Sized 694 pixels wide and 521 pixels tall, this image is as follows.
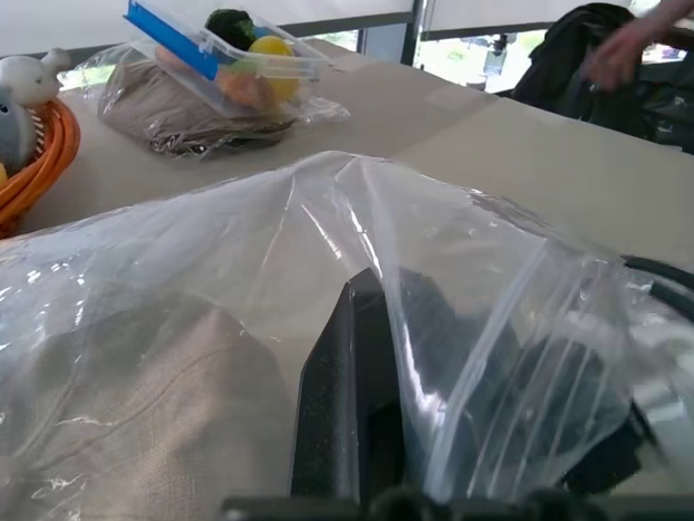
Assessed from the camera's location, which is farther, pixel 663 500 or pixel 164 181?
pixel 164 181

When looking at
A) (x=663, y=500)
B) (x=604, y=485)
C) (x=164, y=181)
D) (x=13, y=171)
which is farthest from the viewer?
(x=164, y=181)

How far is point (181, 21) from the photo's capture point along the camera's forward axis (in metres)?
0.36

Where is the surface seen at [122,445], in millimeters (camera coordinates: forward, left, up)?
(134, 69, -57)

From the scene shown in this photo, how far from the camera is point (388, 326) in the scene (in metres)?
0.08

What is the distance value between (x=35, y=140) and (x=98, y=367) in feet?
0.64

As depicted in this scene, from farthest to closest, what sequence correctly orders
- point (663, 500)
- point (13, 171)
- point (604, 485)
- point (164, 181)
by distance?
point (164, 181) > point (13, 171) > point (604, 485) > point (663, 500)

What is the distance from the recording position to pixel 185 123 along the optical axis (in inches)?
14.69

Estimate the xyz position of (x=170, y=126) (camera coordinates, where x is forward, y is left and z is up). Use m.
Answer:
(0.371, 0.150, 0.114)

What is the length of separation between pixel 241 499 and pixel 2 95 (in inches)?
12.25

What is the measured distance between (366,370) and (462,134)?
491 mm

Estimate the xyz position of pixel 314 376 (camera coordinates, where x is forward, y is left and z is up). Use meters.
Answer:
(0.072, 0.005, -0.019)

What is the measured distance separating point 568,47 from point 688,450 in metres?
1.13

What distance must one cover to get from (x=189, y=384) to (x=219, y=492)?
0.129 feet

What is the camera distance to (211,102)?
37.6 centimetres

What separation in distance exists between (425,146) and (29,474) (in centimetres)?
42.7

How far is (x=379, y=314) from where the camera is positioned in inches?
3.07

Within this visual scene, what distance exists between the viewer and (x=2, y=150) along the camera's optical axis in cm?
25.3

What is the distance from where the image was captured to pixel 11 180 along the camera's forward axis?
0.23 metres

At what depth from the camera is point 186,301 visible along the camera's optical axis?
0.550ft

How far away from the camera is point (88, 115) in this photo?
1.406 ft

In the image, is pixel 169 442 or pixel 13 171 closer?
pixel 169 442

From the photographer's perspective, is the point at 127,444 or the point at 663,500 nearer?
the point at 663,500
